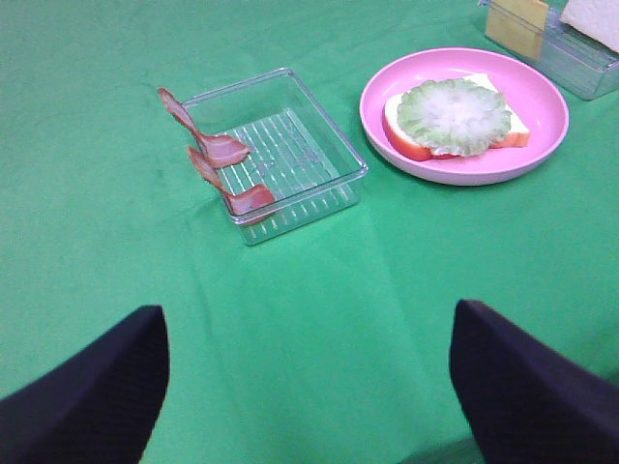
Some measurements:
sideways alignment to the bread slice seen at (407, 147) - Right by 108 millimetres
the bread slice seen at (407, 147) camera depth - 492 millimetres
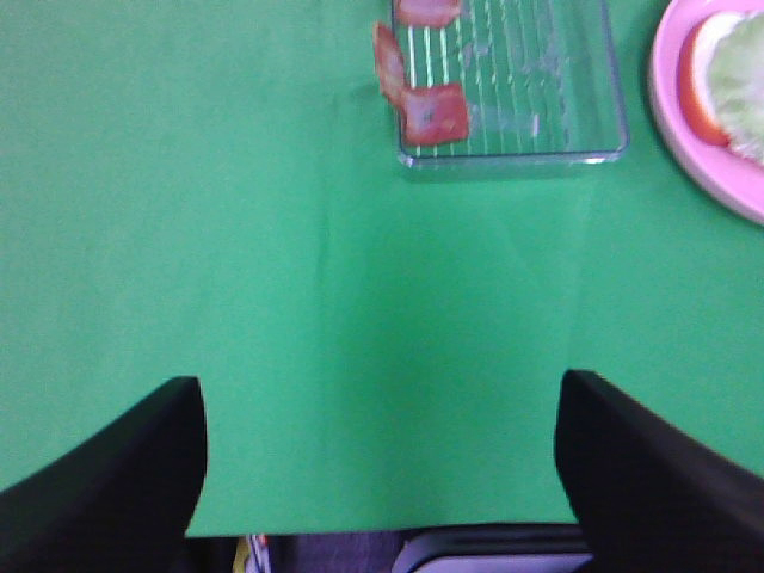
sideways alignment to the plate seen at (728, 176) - Right by 227 millimetres
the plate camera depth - 380 millimetres
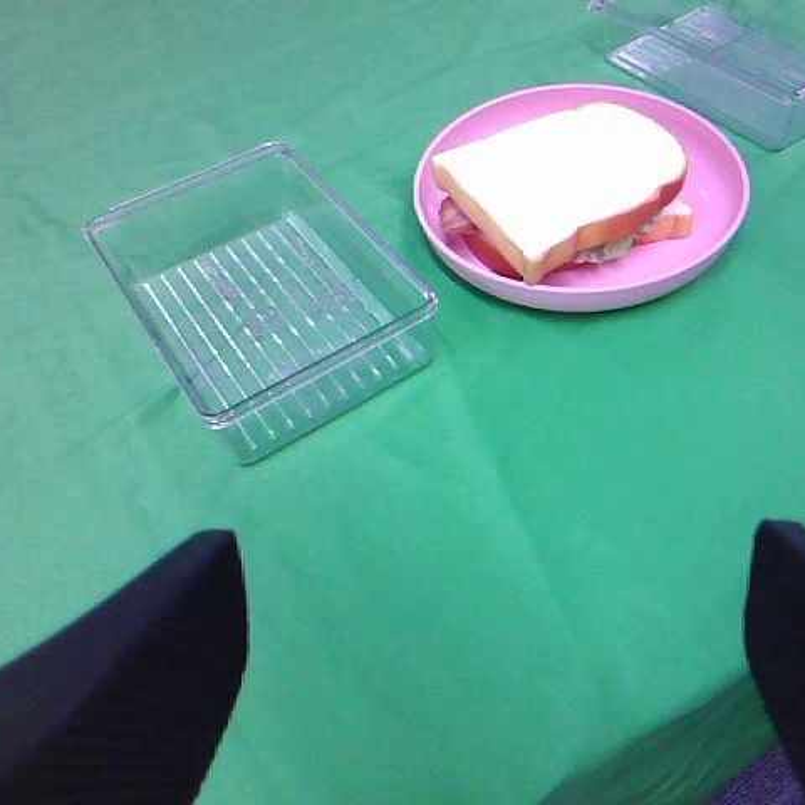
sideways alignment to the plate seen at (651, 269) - Right by 102 millimetres
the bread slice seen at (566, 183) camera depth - 497 millimetres
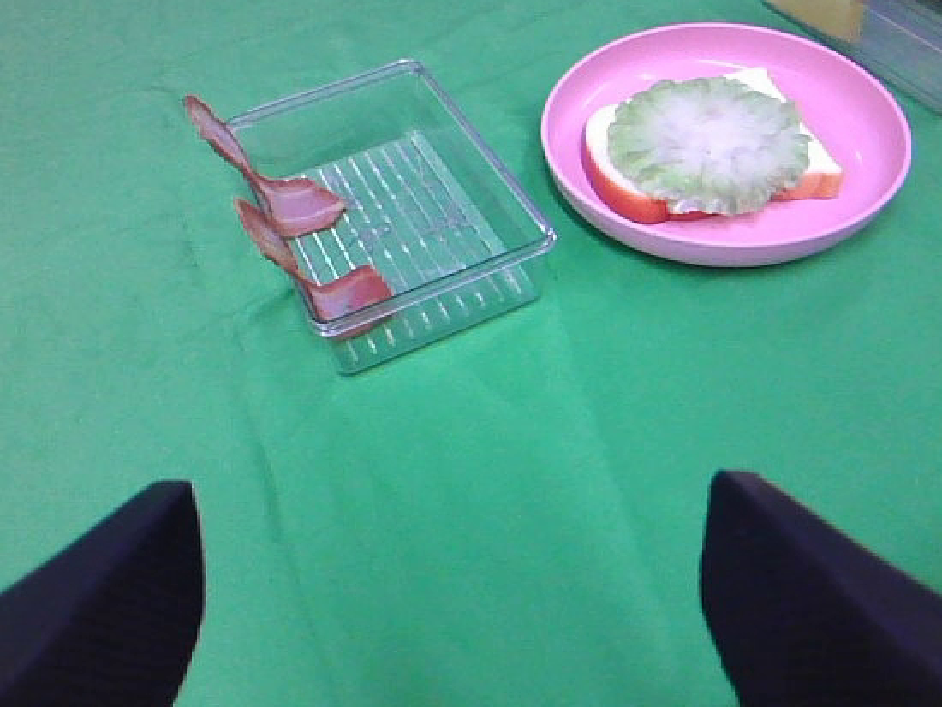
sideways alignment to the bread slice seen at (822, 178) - Right by 219 millimetres
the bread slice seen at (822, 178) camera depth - 486 millimetres
